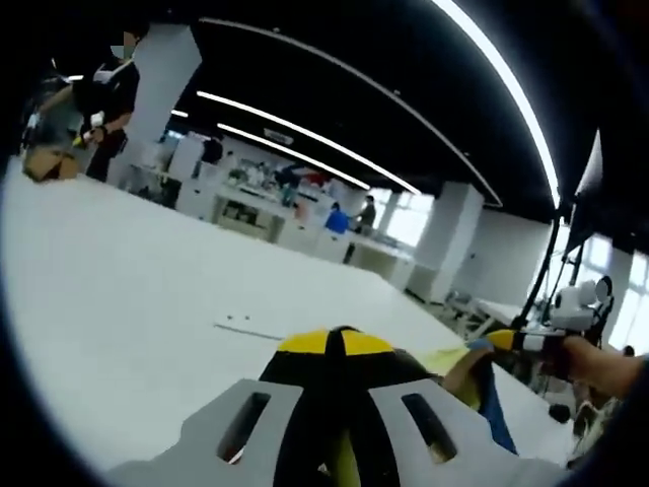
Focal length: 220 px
Operator: Which one is closer up, point (339, 254) or point (366, 285)?
(A) point (366, 285)
(B) point (339, 254)
Robot: A
Operator: Which one is closer up, point (498, 218) or point (257, 340)?
(A) point (498, 218)
(B) point (257, 340)
Robot: B
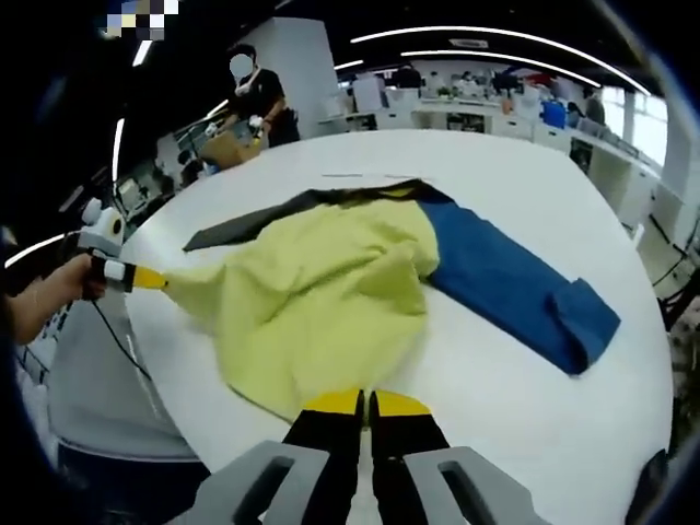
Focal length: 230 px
Operator: Which one is closer up, point (362, 469) or point (177, 178)?
(A) point (362, 469)
(B) point (177, 178)
Robot: A
Operator: Which one is closer up, point (392, 225) or point (249, 382)?
(A) point (249, 382)
(B) point (392, 225)
Robot: A
